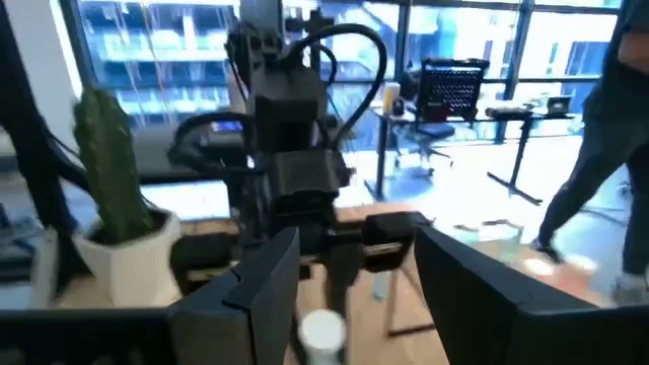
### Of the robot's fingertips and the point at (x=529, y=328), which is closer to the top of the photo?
The robot's fingertips

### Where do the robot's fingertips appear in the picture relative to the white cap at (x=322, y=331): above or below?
Above

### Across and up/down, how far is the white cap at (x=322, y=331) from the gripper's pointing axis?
1.5 centimeters left / 9.0 centimeters down

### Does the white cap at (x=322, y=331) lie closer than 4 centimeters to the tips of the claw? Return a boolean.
False

